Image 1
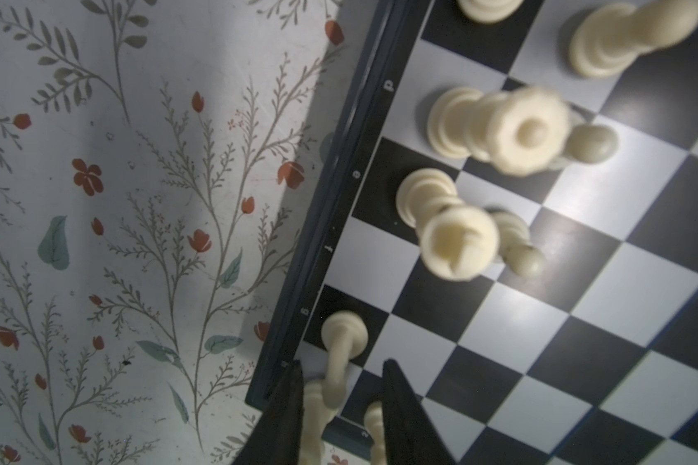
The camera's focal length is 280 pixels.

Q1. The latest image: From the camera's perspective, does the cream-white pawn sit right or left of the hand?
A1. Right

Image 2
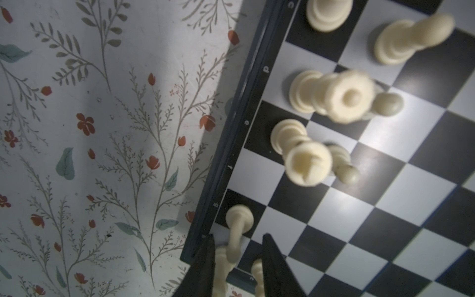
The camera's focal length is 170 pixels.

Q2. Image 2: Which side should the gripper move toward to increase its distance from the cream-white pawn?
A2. Left

